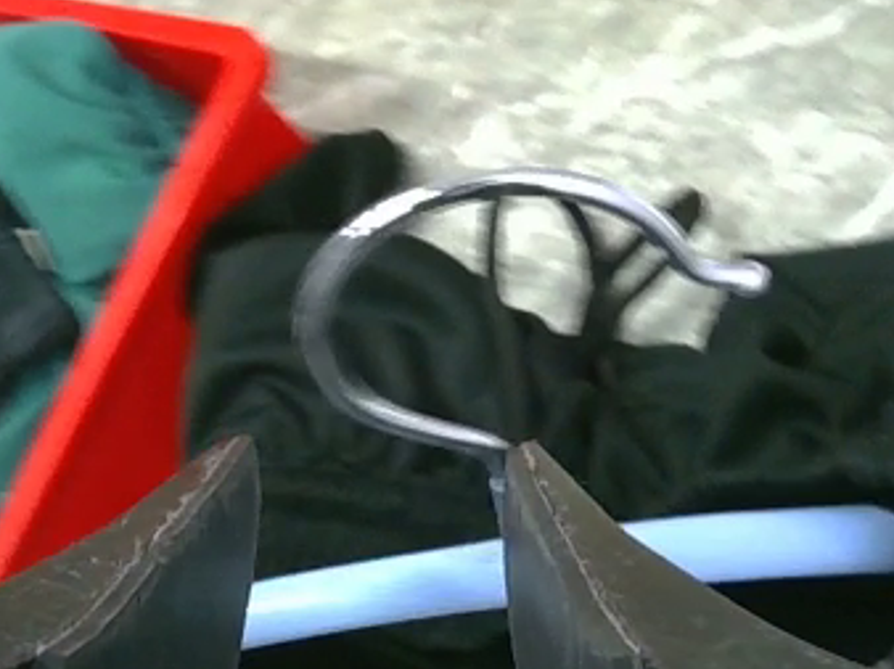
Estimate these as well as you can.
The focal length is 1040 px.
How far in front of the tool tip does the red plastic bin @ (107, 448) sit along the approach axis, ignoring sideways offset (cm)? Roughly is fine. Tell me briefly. Estimated 14 centimeters.
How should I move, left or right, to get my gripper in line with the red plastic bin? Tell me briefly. Left, judging by the image.
